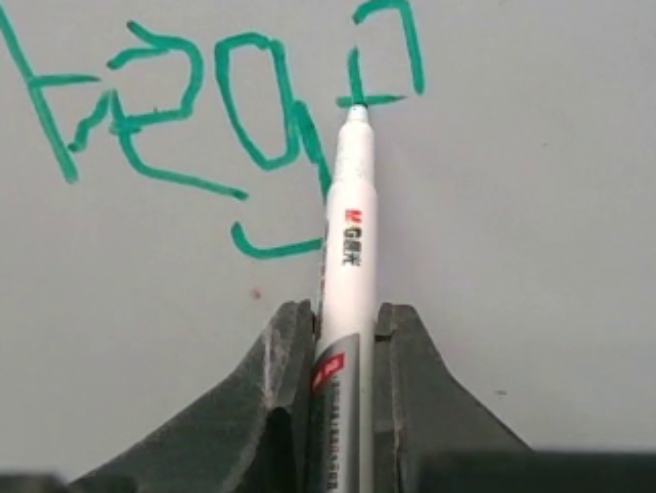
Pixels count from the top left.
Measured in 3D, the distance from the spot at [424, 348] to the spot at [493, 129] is 4 inches.
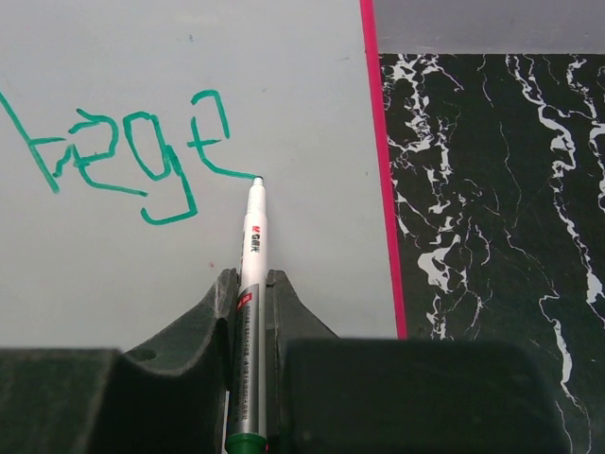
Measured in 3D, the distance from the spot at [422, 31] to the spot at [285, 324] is 20 inches.
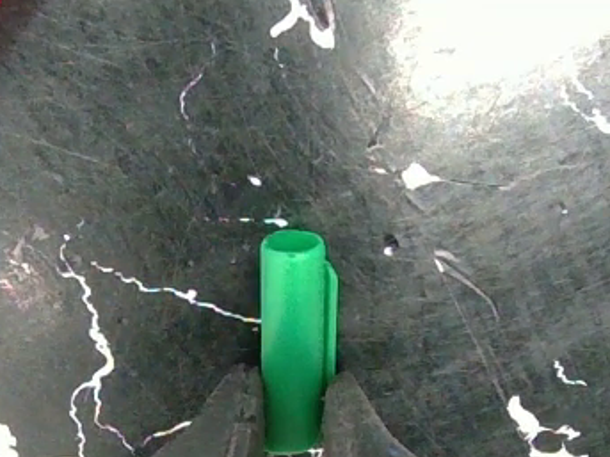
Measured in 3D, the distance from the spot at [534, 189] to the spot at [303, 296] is 2 inches.
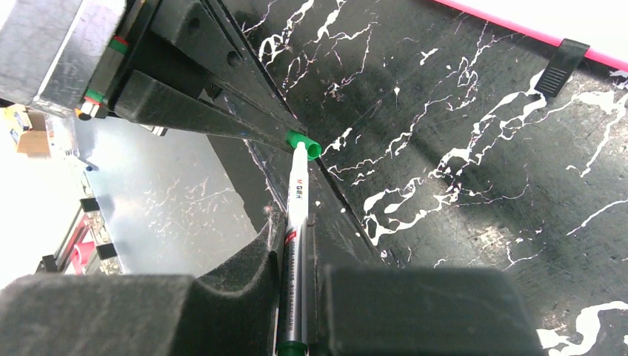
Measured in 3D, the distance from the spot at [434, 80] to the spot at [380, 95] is 2 inches.
